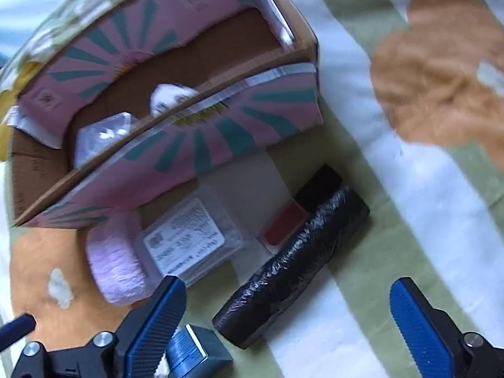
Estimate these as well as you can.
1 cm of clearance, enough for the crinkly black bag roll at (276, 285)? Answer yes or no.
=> No.
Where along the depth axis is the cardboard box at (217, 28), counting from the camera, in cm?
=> 27.1 cm.
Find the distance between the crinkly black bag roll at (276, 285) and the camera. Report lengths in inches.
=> 7.8 in.
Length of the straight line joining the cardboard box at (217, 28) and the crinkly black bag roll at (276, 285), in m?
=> 0.280 m.
